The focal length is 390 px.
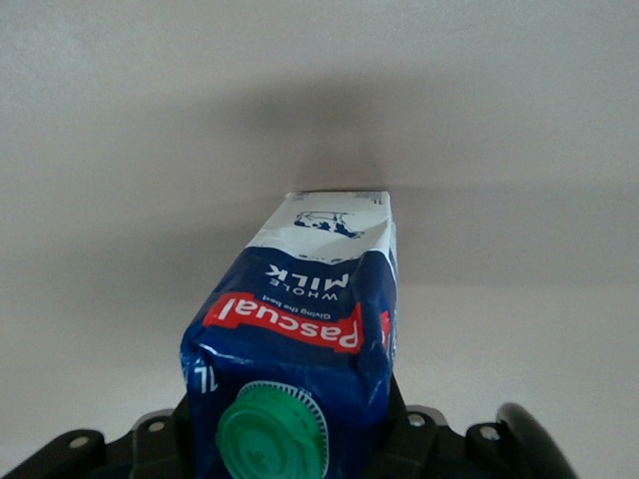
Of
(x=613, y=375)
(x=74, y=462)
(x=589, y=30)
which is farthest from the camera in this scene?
(x=613, y=375)

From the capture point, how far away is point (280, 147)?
25.7 cm

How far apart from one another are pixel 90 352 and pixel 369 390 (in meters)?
0.37

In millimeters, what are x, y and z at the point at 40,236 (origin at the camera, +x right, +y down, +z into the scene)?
(-240, -4, 326)

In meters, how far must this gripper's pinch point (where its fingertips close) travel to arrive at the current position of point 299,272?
0.05

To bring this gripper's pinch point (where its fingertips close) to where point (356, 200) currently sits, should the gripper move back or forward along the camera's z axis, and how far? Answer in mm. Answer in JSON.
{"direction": "forward", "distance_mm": 87}

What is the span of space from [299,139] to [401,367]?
20.9 centimetres

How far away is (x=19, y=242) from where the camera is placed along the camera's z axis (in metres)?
0.33

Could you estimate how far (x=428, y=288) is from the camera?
0.29 metres

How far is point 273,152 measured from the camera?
0.852ft

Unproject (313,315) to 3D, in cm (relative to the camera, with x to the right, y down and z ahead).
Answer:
(-0.3, 2.8, 14.6)

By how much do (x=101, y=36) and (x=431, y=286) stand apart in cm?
28.0

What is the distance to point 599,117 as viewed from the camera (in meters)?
0.22

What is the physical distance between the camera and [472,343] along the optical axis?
0.31 meters

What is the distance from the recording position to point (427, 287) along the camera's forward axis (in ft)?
0.95

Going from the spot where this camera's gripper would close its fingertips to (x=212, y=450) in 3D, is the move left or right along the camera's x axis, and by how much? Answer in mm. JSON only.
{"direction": "left", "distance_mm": 27}

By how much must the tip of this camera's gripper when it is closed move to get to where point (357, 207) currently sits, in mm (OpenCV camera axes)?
(33, -81, 78)

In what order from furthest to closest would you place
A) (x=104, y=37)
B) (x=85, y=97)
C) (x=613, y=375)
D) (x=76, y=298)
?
(x=76, y=298) > (x=613, y=375) > (x=85, y=97) > (x=104, y=37)

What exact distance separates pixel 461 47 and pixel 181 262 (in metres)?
0.25

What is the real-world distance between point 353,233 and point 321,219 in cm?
2.6

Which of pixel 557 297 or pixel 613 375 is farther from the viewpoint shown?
pixel 613 375

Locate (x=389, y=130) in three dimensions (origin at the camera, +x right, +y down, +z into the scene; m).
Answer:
(0.042, -0.069, 0.241)

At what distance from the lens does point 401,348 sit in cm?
32.1

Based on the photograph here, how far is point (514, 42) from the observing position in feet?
0.69

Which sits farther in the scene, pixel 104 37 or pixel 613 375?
pixel 613 375

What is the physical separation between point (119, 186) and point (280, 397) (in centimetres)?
24.0

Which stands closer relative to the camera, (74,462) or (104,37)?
(74,462)
